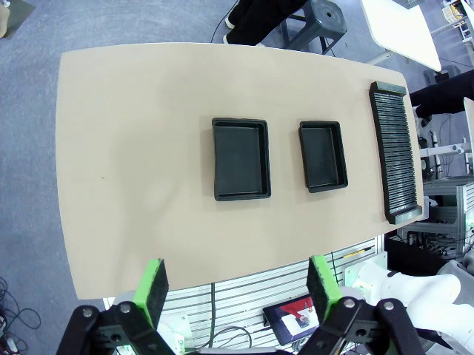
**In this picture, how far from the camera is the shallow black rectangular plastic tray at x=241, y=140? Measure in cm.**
The depth of the shallow black rectangular plastic tray at x=241, y=140 is 64.5 cm.

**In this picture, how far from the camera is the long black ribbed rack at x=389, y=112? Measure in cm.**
The depth of the long black ribbed rack at x=389, y=112 is 80.3 cm.

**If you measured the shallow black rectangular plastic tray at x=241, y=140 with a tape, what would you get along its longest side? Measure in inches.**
Lengthwise, the shallow black rectangular plastic tray at x=241, y=140 comes in at around 7.4 in.

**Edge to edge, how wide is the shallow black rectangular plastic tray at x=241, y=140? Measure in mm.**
For the shallow black rectangular plastic tray at x=241, y=140, the width is 128 mm.

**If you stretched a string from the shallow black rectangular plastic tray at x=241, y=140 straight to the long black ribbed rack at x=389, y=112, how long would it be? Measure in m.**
A straight line from the shallow black rectangular plastic tray at x=241, y=140 to the long black ribbed rack at x=389, y=112 would be 0.560 m long.

